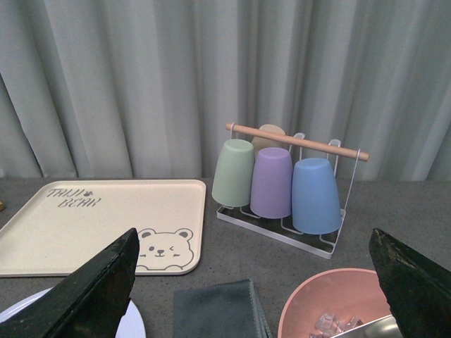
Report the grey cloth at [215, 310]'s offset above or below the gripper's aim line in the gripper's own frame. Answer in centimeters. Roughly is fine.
down: 28 centimeters
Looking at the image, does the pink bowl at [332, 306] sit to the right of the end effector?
yes
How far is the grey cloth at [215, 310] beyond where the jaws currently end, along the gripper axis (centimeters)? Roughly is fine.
about 16 centimeters
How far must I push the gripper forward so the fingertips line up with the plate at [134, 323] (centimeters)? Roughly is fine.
about 13 centimeters
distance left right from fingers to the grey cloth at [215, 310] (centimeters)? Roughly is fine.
left: 2 centimeters
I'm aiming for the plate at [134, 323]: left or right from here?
left
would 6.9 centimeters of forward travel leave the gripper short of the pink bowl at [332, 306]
yes
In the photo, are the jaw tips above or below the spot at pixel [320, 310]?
above
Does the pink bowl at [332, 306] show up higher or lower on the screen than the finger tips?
lower
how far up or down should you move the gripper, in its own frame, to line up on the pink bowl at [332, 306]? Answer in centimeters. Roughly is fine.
down: 24 centimeters
